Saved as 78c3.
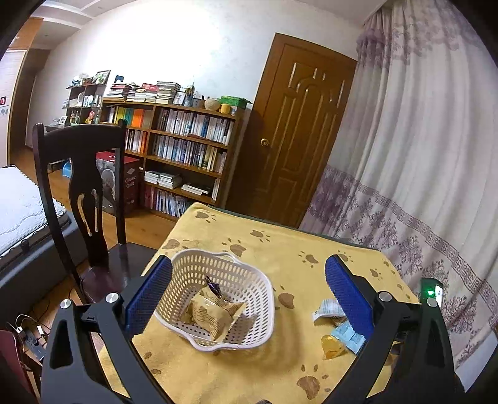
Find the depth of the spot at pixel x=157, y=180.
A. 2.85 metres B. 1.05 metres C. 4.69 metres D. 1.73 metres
D

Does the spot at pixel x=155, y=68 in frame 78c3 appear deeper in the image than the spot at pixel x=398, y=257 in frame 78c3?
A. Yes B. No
A

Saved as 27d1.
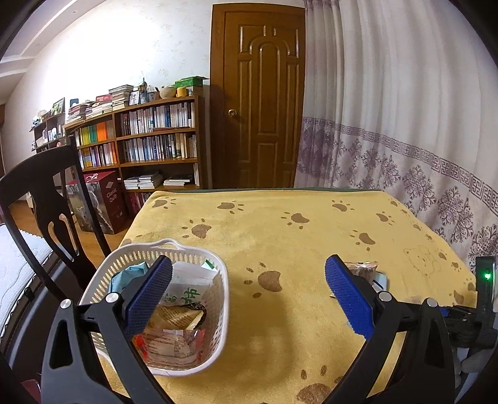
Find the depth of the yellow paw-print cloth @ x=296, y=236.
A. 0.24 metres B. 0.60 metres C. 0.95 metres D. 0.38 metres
D

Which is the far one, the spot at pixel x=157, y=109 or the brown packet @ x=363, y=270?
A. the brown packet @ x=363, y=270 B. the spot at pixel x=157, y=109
B

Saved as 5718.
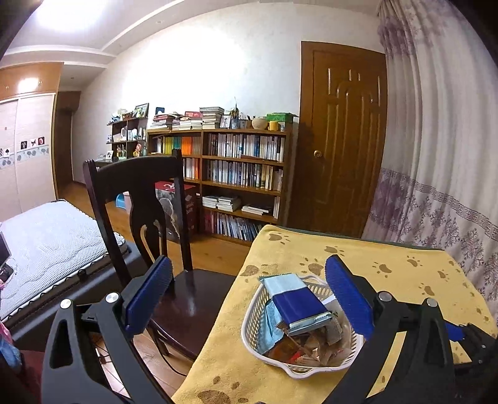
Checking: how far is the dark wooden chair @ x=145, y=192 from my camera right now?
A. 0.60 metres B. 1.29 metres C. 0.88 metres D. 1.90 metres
A

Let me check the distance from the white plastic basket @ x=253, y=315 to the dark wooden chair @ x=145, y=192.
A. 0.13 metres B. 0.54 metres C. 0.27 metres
B

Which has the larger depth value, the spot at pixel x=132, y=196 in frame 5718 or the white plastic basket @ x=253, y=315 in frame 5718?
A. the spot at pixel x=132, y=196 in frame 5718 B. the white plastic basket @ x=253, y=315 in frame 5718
A

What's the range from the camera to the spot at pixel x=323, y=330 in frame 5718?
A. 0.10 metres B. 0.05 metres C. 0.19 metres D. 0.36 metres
C

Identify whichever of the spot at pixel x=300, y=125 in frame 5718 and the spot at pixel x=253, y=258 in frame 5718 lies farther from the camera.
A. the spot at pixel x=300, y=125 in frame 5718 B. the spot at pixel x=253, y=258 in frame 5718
A

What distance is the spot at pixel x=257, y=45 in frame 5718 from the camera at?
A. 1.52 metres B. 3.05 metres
A

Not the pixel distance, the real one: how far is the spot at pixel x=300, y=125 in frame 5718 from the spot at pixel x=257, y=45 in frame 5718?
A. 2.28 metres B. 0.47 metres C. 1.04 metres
C

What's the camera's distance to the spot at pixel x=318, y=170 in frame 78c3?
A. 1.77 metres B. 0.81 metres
A

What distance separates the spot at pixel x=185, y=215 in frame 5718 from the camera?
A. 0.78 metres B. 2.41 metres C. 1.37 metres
A

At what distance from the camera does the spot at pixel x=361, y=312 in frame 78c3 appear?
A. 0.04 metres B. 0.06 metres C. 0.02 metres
B

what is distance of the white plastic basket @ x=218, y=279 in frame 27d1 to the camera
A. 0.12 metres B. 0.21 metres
B

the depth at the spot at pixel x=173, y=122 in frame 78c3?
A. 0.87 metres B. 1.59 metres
B

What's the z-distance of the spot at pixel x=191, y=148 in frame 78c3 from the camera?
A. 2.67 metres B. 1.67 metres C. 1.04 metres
B

